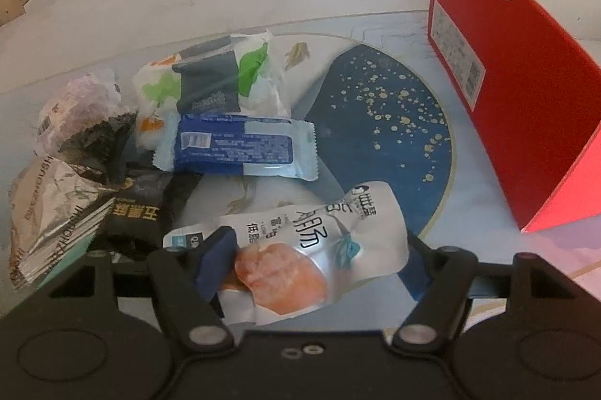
Seen from the camera, is the motion right or left when the hand shifts sideways from where the sausage packet near 299,257 is to where the snack packet near 198,143 is? Format: JSON

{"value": "left"}

Does the sausage packet near 299,257 sit sideways between the snack packet near 198,143 and the image's left edge? Format: JSON

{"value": "no"}

If the items were numbered upward starting from the bottom of the picture, which of the sausage packet near 299,257 or the snack packet near 198,143 gets the larger number? Format: JSON

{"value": "the snack packet"}

In OpenGL-style texture coordinates with v = 0 at the bottom of the image, which has the greater v, the sausage packet near 299,257 or the snack packet near 198,143? Format: JSON

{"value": "the snack packet"}

